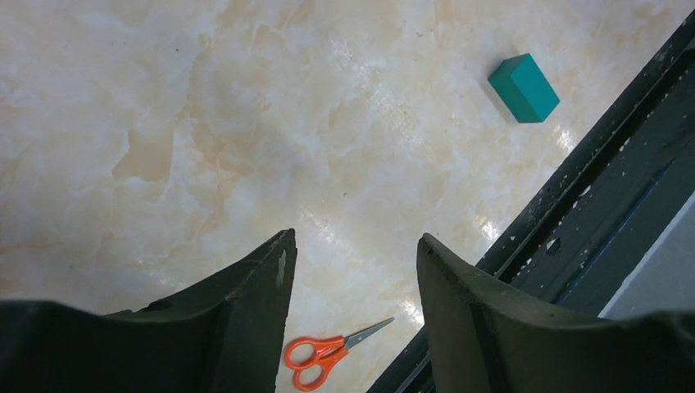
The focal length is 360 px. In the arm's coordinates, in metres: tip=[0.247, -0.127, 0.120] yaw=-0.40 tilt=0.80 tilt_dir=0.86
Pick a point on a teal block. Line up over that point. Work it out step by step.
Teal block: pixel (517, 79)
Going straight down, the gripper lands at: (307, 206)
Gap right in the image ≈ 0.157 m
Gap up in the image ≈ 0.094 m
Image right, in the arm's axes = (cos(yaw), sin(yaw)) = (cos(-0.40), sin(-0.40)) = (0.921, -0.389)
Image up, in the arm's axes = (-sin(yaw), cos(yaw)) = (0.389, 0.921)
Move = gap right × image right + gap up × image up = 0.157 × (0.921, -0.389) + 0.094 × (0.389, 0.921) = (0.181, 0.026) m
Target = tip + move = (0.247, -0.127) + (0.181, 0.026) = (0.428, -0.101) m
Length of the move = √(0.181² + 0.026²) = 0.183 m
Lined up before the move (within 0.02 m)? 0.183 ≥ 0.02, so no
